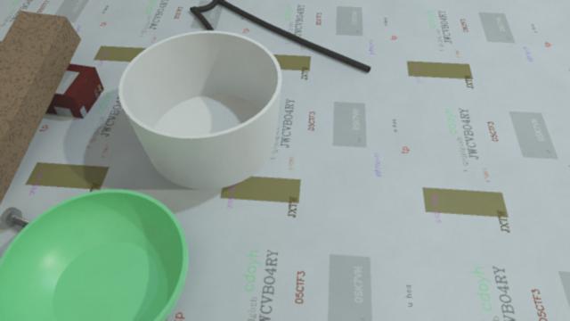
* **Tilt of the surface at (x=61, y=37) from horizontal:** 90°
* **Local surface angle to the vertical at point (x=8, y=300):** 26°
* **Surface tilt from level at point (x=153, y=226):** 48°
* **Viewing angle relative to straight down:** 40°
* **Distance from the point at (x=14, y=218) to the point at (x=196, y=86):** 18.3 cm
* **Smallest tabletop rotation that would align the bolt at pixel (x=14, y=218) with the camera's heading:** 64°
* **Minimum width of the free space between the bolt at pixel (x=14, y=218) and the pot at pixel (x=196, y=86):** 9.1 cm
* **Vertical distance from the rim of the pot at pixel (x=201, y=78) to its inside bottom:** 6.4 cm
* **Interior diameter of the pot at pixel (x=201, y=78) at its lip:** 11.8 cm
